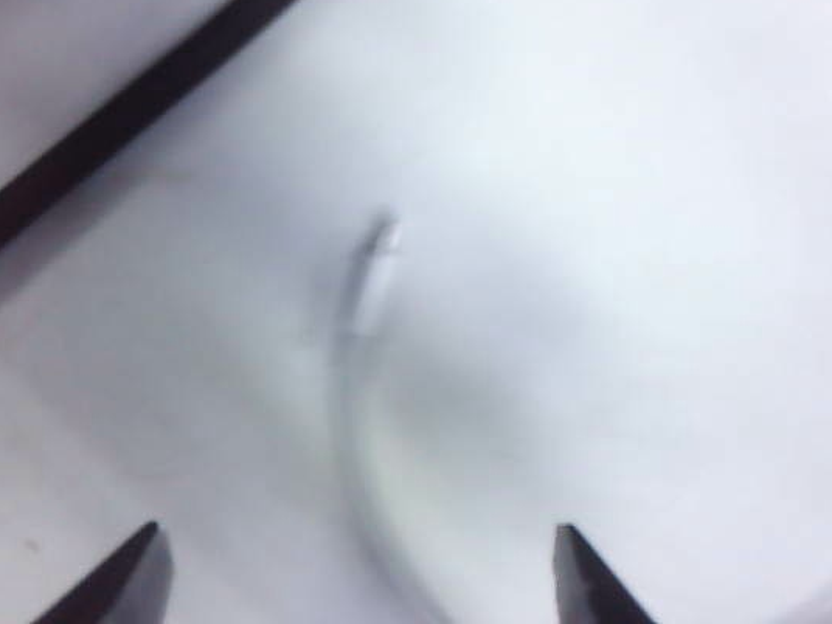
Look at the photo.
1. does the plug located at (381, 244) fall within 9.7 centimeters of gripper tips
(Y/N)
Y
